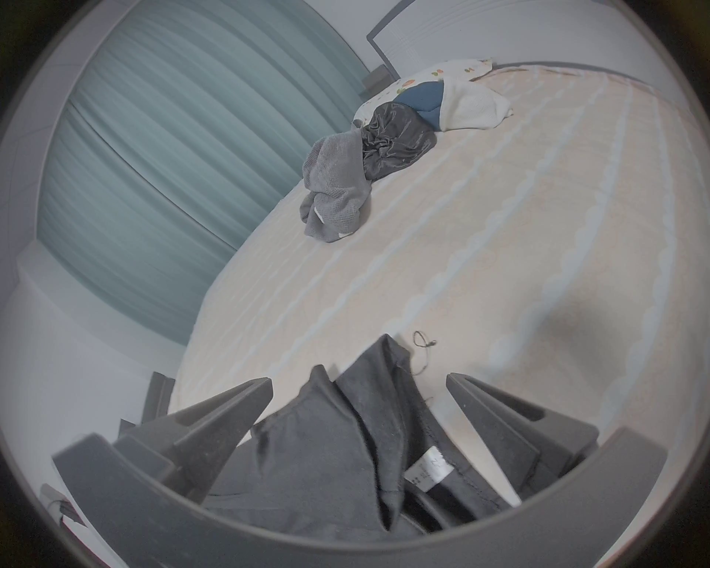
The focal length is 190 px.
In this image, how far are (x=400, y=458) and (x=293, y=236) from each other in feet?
1.58

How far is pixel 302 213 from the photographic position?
0.42 meters

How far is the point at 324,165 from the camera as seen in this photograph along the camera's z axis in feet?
0.94

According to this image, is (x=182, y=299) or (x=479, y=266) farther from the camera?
(x=182, y=299)

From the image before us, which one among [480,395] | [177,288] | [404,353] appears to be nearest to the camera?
[480,395]

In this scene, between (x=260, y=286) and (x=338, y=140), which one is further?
(x=260, y=286)

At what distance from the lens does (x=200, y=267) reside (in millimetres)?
1387

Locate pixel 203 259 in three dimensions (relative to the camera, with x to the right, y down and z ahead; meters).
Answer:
(-1.279, -0.215, 1.353)

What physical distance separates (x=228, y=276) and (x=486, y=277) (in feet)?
3.50

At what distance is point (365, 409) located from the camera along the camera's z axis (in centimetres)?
12.7

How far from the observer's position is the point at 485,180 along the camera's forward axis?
0.18 metres

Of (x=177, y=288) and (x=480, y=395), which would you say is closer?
(x=480, y=395)

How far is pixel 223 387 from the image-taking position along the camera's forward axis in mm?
310

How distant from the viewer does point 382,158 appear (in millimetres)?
321

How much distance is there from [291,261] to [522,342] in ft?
1.27

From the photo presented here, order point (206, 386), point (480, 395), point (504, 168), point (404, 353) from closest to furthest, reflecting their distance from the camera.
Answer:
1. point (480, 395)
2. point (404, 353)
3. point (504, 168)
4. point (206, 386)

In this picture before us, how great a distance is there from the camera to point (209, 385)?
0.37m

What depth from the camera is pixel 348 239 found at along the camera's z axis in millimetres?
288

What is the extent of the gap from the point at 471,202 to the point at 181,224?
71.18 inches

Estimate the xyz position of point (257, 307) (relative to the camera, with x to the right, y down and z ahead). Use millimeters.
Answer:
(-209, 49, 384)

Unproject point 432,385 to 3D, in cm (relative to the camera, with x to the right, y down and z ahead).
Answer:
(5.5, 7.0, 11.9)

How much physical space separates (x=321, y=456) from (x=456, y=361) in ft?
0.43

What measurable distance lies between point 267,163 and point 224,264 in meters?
0.90
